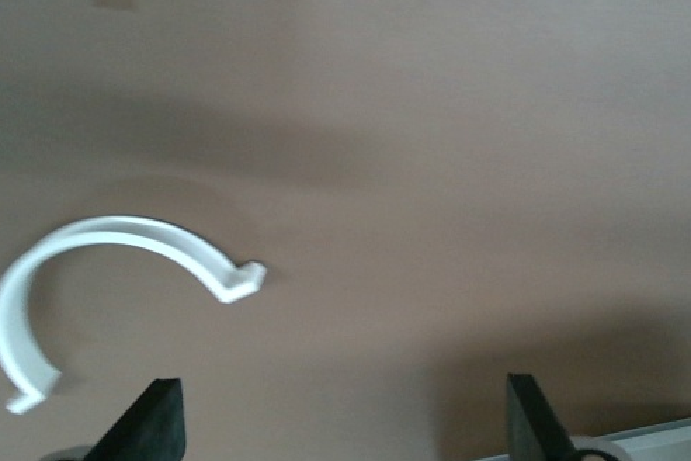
**Question:** Say how far the tool tip is from the white clip at (33, 374).
[A] 31.3 centimetres
[B] 64.0 centimetres
**Answer:** [A] 31.3 centimetres

